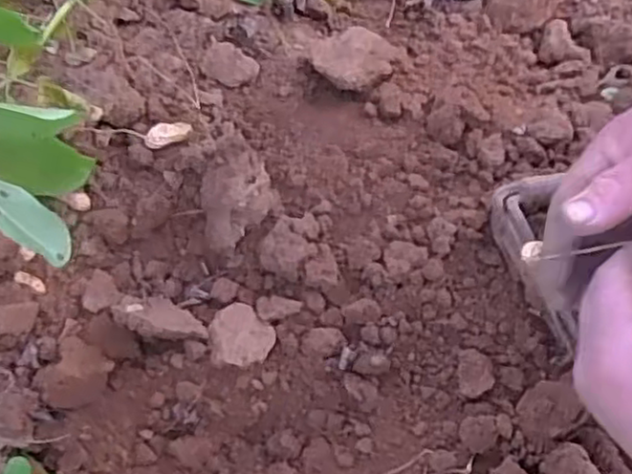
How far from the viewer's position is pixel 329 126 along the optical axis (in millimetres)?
564

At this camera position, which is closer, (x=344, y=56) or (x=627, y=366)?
(x=627, y=366)

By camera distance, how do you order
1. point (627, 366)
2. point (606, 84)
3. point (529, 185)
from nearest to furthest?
1. point (627, 366)
2. point (529, 185)
3. point (606, 84)

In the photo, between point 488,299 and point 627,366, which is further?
point 488,299

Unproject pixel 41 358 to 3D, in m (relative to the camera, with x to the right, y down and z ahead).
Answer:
(-0.199, 0.089, 0.509)

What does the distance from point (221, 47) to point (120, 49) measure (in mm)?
80

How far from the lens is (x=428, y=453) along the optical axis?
0.492 meters

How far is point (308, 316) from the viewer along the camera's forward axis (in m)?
0.540

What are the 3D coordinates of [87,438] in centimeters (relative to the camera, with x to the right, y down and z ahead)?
(-16.9, 14.9, 51.6)

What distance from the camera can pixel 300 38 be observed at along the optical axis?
595 mm

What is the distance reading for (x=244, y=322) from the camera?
1.745 ft

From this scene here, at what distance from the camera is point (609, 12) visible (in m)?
0.634

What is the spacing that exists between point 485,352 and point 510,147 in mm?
164

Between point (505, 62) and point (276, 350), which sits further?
point (505, 62)

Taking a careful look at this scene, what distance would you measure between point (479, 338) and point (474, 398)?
0.045 meters

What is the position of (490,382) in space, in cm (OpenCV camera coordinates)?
(12.7, 10.6, 49.3)

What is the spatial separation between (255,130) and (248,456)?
0.853ft

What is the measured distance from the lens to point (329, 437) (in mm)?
525

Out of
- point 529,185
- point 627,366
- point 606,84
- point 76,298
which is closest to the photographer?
point 627,366

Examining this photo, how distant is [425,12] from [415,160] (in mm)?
169

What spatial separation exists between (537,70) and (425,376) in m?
0.283

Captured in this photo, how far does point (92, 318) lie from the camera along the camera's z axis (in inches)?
20.64

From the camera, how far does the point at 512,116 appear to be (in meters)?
0.562
